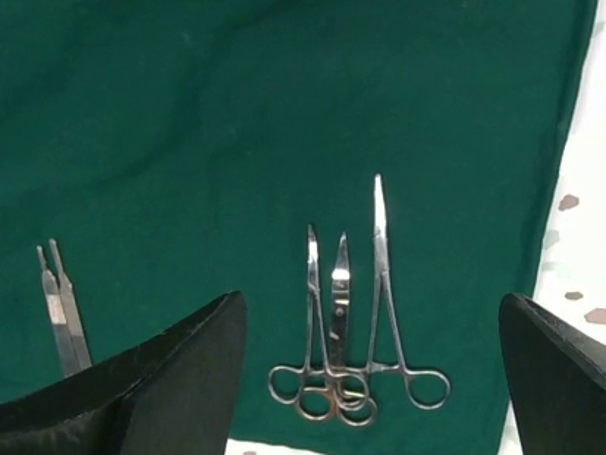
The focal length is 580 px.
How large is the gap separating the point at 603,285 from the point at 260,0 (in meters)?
0.236

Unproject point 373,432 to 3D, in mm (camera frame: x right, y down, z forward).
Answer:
(46, 134, 374)

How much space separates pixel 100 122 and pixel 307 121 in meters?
0.110

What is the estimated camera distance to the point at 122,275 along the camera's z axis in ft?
1.195

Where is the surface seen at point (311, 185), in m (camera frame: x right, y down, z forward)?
(0.005, -0.022, 0.314)

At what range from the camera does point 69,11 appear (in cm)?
29.9

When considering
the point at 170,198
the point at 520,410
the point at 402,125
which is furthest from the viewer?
the point at 170,198

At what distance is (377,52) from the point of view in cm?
27.6

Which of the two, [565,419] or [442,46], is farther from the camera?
[442,46]

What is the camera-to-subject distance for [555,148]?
27.0 centimetres

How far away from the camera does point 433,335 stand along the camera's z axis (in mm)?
338

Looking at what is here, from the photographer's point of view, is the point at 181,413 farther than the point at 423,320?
No

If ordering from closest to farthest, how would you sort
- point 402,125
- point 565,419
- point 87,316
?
1. point 565,419
2. point 402,125
3. point 87,316

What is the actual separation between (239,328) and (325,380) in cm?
23.2

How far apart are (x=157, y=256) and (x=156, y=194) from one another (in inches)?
1.57

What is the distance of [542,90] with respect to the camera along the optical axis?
263mm

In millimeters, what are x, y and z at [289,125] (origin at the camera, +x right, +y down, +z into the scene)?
(-6, -52, 301)

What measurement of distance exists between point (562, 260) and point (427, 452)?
158 mm

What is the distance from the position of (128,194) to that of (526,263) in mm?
224

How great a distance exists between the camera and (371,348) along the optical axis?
0.350m

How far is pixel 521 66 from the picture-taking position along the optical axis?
0.261 m

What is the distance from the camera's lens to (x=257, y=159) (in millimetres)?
313

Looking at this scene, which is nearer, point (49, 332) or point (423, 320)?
point (423, 320)
